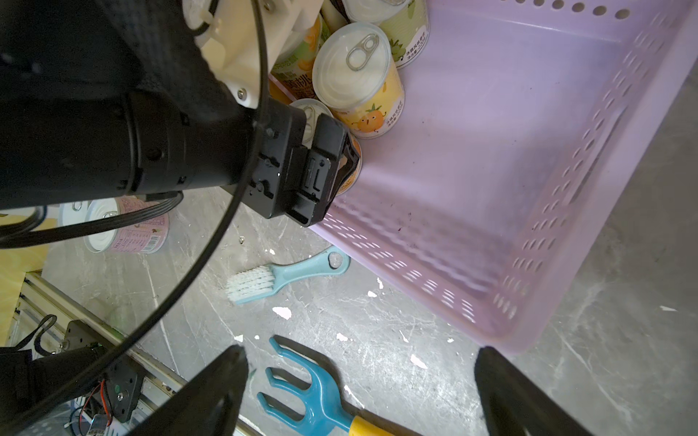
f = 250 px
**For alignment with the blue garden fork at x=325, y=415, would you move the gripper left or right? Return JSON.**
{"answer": "left"}

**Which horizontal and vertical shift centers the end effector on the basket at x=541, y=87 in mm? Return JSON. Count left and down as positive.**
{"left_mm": -164, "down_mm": -89}

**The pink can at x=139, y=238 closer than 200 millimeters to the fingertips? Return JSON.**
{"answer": false}

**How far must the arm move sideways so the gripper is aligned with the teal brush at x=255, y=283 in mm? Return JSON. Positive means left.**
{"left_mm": 117}

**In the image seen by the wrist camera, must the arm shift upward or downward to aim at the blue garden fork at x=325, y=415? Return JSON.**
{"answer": "down"}

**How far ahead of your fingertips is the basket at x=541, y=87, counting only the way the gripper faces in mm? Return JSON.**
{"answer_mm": 183}

